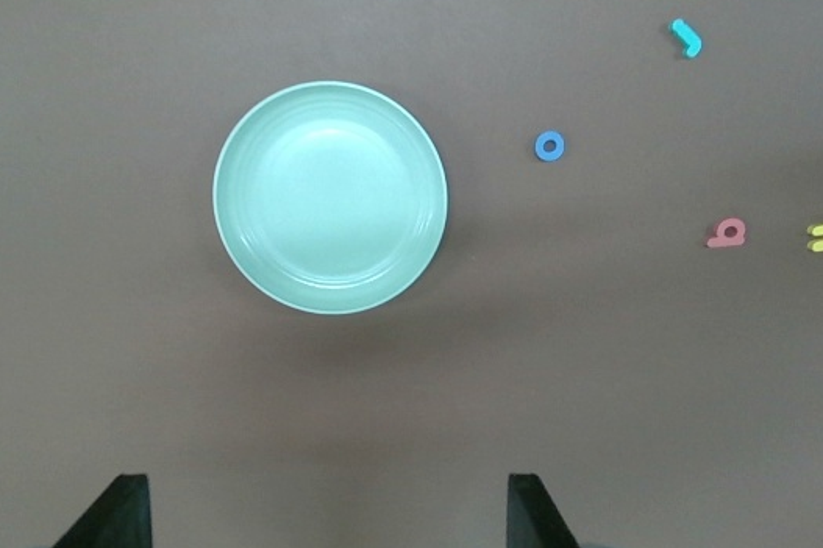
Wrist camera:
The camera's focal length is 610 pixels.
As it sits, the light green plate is 20 millimeters tall.
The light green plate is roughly 197 millimeters across.
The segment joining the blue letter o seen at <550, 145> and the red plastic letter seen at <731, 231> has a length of 183 millimeters.
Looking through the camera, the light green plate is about 531 millimeters away.
